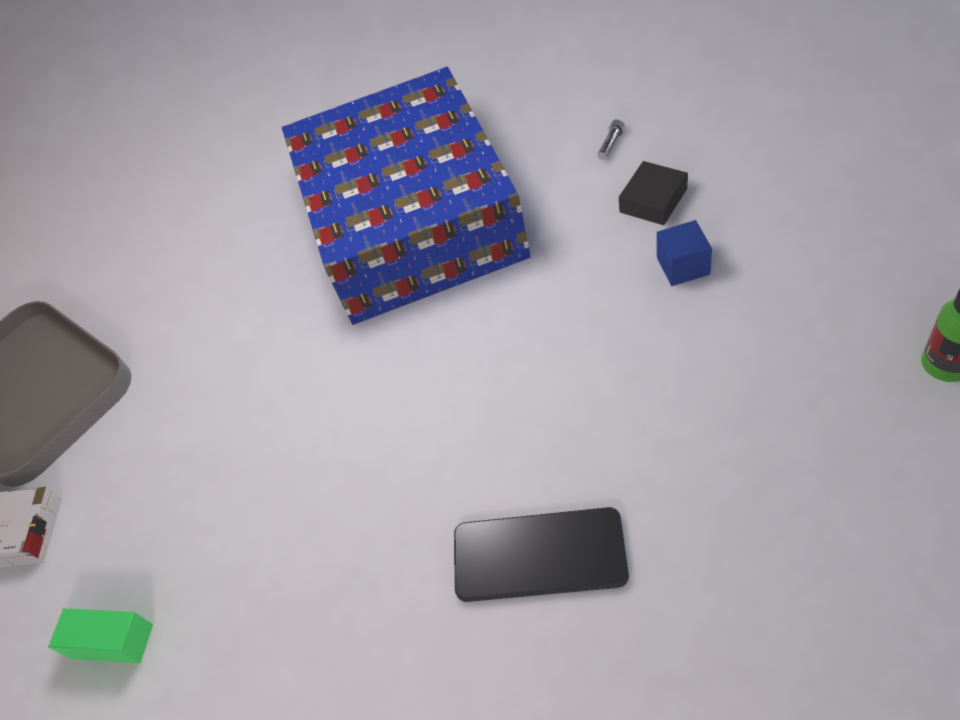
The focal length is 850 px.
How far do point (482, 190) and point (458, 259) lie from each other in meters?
0.08

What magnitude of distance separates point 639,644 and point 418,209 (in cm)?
47.8

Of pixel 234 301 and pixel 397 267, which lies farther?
pixel 234 301

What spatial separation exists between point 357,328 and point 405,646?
0.36 m

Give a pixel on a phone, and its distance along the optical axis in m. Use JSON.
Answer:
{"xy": [539, 555], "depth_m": 0.741}

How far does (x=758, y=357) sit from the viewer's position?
82.6cm

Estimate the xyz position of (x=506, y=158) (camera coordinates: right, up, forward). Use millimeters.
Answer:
(33, 251, 1057)

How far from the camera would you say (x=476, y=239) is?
0.90 meters

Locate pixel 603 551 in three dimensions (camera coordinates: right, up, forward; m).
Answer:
(0.107, -0.165, 0.733)

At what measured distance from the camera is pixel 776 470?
2.480 ft

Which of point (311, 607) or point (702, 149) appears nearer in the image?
point (311, 607)

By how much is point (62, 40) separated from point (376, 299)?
0.90m

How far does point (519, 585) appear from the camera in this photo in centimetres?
72.9

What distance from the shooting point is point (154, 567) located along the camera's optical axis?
812 mm

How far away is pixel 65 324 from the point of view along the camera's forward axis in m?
1.02

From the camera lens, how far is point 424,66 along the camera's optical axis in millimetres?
1198

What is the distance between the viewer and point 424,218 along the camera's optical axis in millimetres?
880

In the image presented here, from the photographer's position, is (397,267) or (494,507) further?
(397,267)
